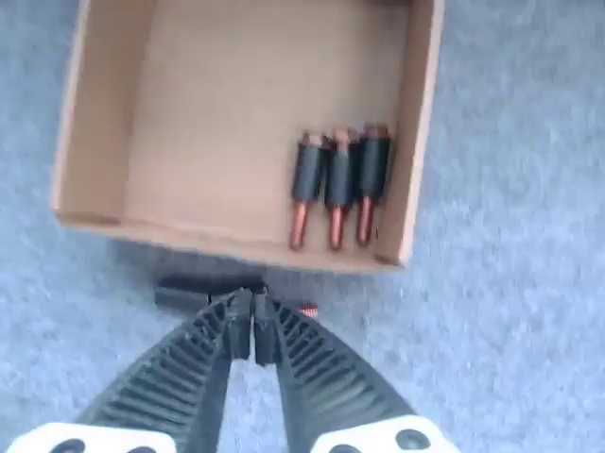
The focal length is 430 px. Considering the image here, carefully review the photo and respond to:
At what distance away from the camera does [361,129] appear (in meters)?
0.280

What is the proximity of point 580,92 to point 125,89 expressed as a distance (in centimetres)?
28.7

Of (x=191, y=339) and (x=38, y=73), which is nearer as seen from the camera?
(x=191, y=339)

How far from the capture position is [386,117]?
0.279 m

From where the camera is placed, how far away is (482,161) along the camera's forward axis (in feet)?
0.888

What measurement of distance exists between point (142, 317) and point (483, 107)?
264 millimetres

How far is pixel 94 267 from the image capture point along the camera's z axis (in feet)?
0.966

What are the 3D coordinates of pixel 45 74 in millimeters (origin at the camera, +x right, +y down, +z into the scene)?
(-191, -111, 309)

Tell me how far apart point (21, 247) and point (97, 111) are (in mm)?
126

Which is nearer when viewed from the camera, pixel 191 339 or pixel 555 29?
pixel 191 339

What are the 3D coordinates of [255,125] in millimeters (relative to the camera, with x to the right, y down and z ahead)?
(-37, -69, 287)

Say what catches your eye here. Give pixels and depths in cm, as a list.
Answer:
- loose sleeve (203,288): 28.8 cm
- shallow brown cardboard box (105,113): 25.6 cm

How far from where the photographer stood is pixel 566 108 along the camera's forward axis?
0.267m

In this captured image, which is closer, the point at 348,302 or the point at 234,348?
the point at 234,348

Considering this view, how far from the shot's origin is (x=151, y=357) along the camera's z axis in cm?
9.4

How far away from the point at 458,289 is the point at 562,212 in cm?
7.9

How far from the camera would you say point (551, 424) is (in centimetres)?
26.3

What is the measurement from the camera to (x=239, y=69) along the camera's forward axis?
0.290m
